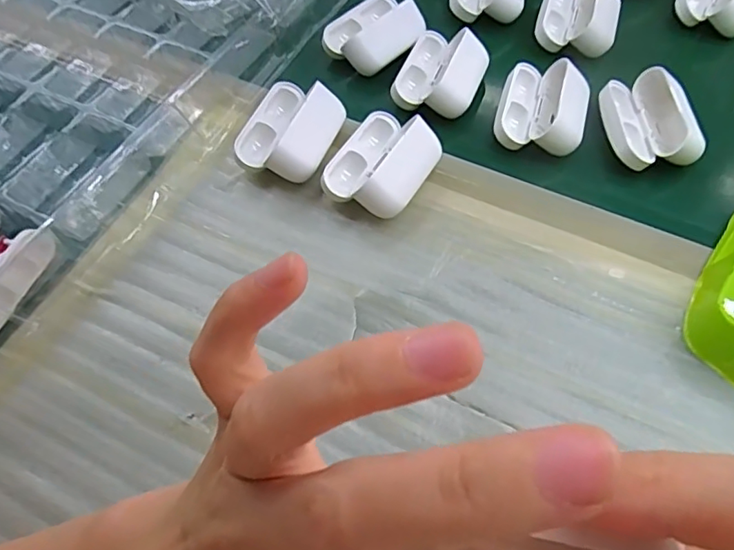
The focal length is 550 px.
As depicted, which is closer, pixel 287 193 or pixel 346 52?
pixel 287 193

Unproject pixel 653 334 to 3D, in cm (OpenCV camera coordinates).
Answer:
(14.5, 3.0, 26.8)

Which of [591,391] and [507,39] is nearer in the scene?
[591,391]

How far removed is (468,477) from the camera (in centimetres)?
7.8

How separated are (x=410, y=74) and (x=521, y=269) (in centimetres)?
16.0

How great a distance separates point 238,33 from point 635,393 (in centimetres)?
32.6

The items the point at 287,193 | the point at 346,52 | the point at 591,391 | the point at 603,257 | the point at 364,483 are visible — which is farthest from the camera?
the point at 346,52

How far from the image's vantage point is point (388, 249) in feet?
0.996

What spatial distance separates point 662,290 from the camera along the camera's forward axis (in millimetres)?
278

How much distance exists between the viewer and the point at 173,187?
0.334 m

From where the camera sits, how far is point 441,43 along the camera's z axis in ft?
1.247

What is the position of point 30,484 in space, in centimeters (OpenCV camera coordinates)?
(-15.7, 9.8, 26.9)

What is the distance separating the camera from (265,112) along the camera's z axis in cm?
34.4

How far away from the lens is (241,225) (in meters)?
0.325

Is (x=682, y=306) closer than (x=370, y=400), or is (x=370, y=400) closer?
(x=370, y=400)

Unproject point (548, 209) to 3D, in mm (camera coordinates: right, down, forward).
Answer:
(105, -38, 311)

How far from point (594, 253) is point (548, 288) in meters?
0.035

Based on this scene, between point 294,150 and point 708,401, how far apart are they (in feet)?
0.820

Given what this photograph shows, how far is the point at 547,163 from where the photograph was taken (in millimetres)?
350

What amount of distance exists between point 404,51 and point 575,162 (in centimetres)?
13.9

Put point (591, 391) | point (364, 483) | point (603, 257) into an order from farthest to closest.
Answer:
point (603, 257), point (591, 391), point (364, 483)

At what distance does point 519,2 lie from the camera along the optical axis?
0.395 meters

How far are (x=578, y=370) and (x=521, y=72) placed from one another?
0.665ft
